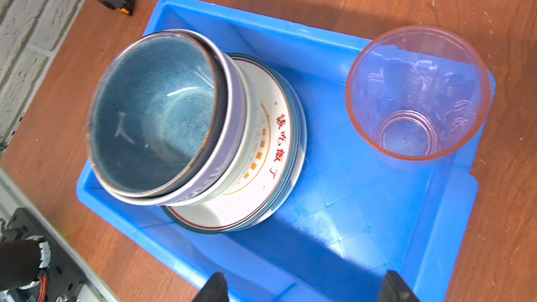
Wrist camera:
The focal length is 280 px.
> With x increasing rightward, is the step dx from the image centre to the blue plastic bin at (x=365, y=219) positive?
Yes.
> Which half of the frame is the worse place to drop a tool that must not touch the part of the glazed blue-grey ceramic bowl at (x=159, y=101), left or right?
Left.
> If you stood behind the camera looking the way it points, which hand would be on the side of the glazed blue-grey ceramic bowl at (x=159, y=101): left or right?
Left.
